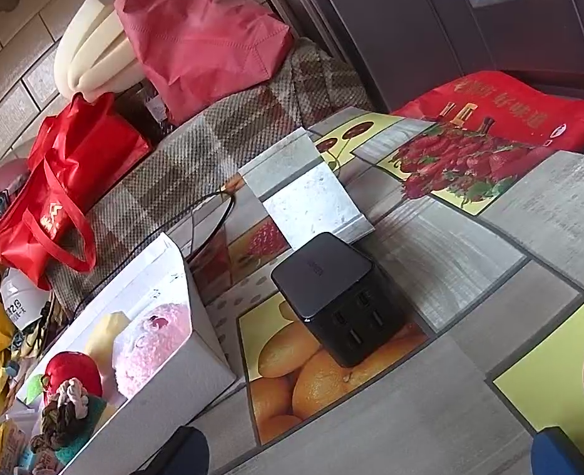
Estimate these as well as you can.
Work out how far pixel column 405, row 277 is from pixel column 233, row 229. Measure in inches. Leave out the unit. 10.2
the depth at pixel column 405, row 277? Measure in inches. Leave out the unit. 7.9
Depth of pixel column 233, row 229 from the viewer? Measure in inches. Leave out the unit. 16.7
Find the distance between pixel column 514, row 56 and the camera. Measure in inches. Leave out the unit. 19.3
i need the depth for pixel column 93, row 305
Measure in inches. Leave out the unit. 15.9
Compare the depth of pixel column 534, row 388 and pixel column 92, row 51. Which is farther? pixel column 92, row 51
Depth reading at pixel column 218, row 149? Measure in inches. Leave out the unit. 26.5
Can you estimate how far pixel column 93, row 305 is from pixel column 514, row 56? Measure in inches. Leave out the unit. 26.5
